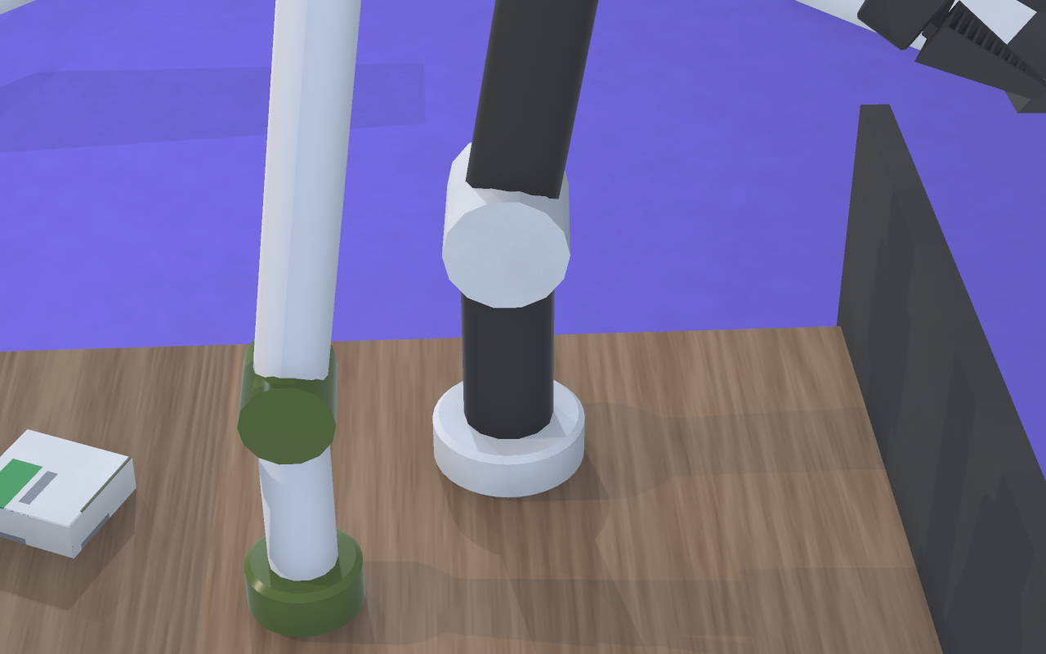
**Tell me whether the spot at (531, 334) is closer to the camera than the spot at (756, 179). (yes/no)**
Yes.

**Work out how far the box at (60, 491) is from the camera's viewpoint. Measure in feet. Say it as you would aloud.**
Four feet.

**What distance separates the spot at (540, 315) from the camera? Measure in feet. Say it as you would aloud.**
Four feet.

